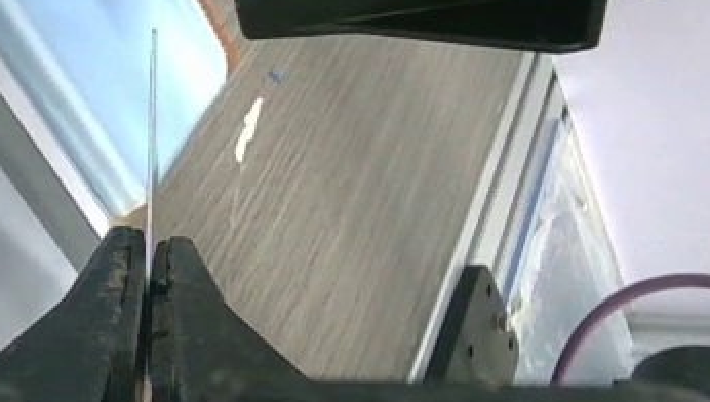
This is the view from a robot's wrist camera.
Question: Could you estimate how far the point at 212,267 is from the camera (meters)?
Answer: Around 0.290 m.

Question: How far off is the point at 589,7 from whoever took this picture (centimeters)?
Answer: It's 20.2 cm away.

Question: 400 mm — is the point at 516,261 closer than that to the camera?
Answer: Nope

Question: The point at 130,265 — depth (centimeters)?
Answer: Maybe 12.0 cm.

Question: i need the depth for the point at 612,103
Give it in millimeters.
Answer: It's roughly 651 mm from the lens.

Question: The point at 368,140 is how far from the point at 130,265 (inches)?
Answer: approx 11.0 in

